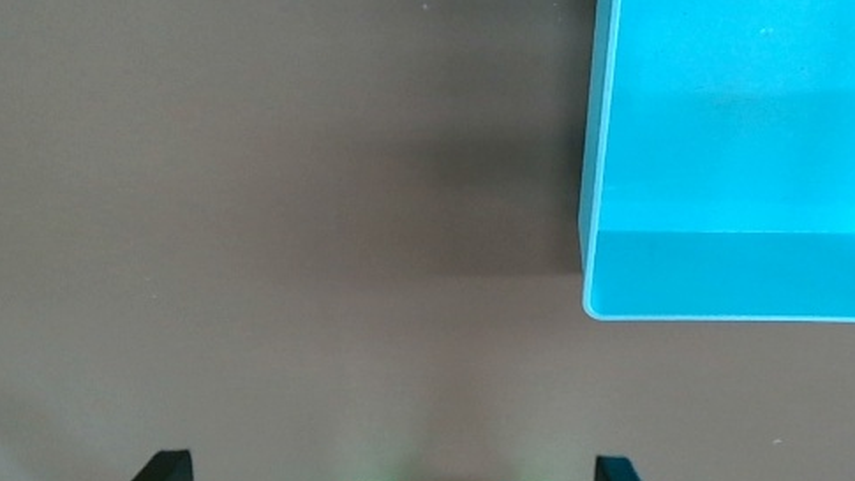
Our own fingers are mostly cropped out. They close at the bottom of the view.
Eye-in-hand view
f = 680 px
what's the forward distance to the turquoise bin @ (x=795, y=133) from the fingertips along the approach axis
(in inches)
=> 12.7 inches
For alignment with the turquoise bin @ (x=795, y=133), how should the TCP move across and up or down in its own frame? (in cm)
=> Right 26.0 centimeters / up 8.7 centimeters
